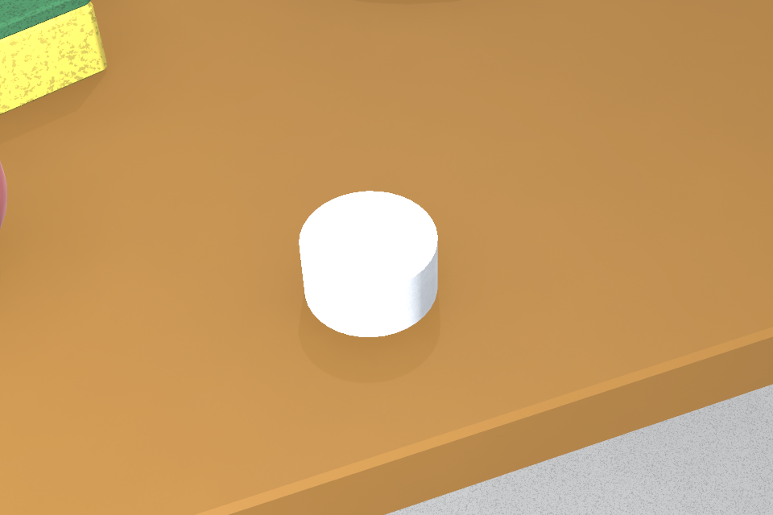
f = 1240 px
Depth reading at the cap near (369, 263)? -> 14.4 inches.
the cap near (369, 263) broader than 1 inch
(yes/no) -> Yes.
